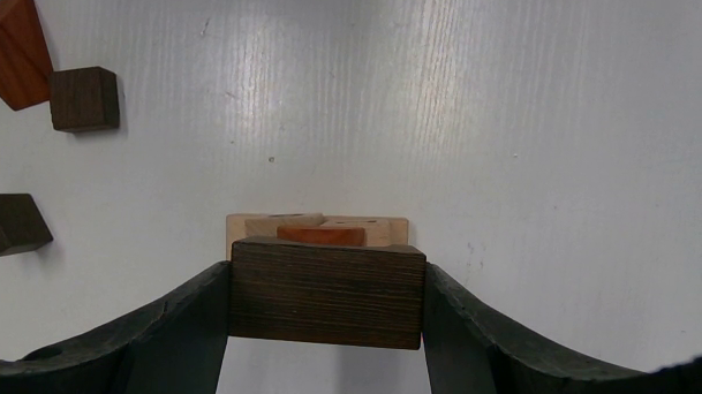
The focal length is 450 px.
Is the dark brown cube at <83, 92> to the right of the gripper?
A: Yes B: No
B: No
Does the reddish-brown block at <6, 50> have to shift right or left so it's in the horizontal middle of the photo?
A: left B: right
B: right
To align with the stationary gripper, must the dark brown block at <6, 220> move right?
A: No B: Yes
B: Yes
